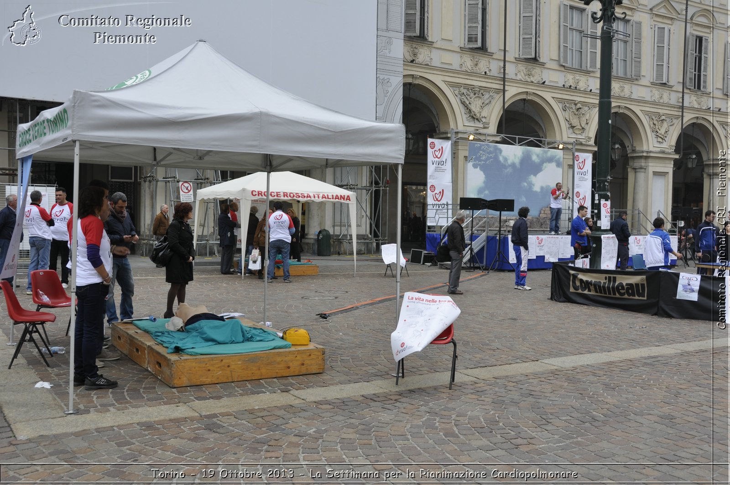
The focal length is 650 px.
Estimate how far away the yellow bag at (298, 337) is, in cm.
697.3
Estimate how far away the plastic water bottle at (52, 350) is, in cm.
738.3
